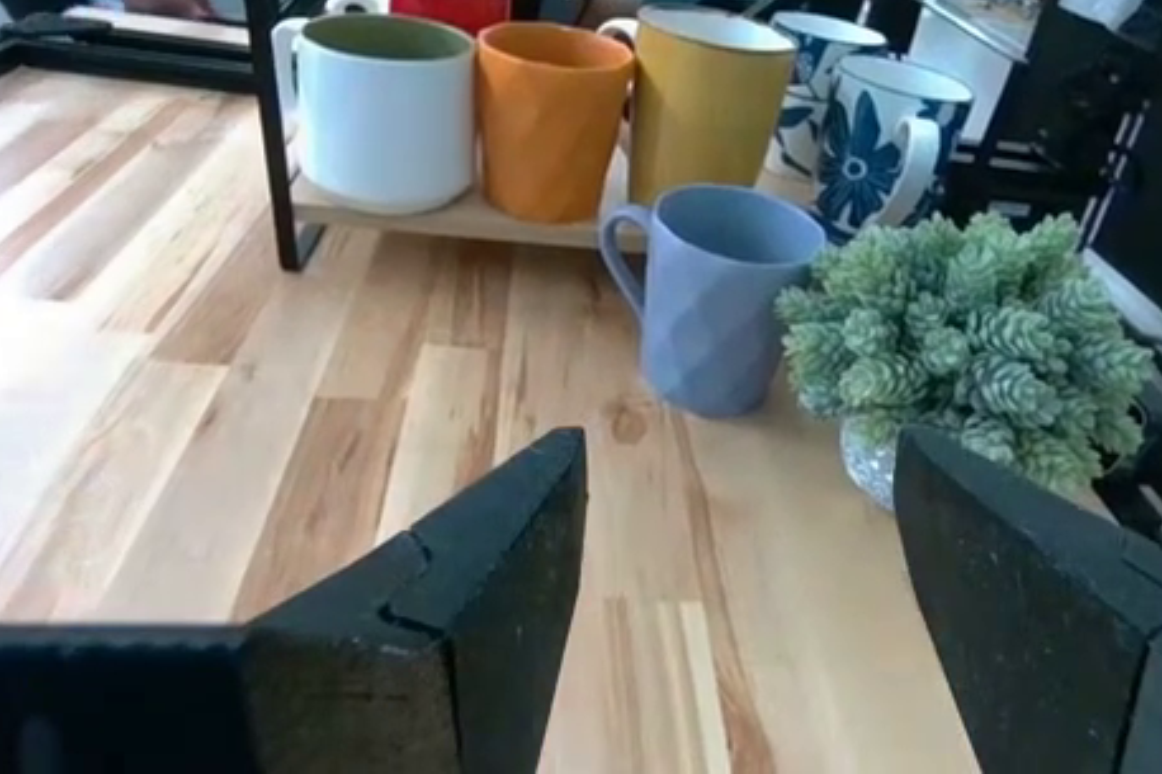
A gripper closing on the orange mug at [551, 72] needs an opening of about 8.1 centimetres.
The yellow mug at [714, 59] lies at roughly 44.2 centimetres from the camera.
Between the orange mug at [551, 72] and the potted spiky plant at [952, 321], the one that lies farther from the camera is the orange mug.
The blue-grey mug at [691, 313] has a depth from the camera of 40.6 centimetres.
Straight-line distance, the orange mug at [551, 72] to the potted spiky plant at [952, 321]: 24.5 centimetres.
